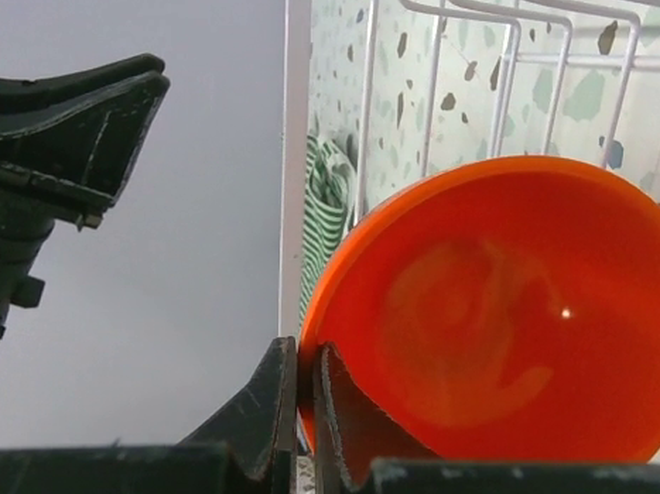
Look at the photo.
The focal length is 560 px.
the spot at 304,61 distance from lens: 22.9 centimetres.
the spot at 236,110 distance from lens: 75.7 centimetres.
the spot at 157,95 distance from lens: 32.4 centimetres.
